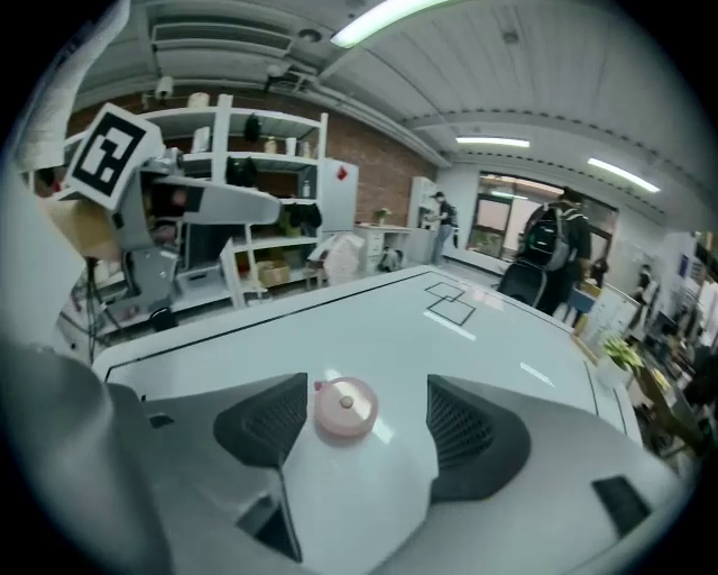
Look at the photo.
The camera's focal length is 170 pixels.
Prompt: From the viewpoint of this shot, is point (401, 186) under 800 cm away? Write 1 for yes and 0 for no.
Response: 1

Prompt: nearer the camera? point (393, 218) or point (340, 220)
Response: I'd say point (340, 220).

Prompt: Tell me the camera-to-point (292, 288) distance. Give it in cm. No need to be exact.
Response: Its depth is about 206 cm.

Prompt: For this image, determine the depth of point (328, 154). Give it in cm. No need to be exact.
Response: Looks like 208 cm.

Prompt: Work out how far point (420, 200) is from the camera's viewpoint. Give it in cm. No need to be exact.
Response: Its depth is about 346 cm.

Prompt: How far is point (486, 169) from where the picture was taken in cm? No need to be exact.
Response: Looks like 304 cm.

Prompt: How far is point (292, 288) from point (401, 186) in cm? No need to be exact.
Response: My estimate is 309 cm.

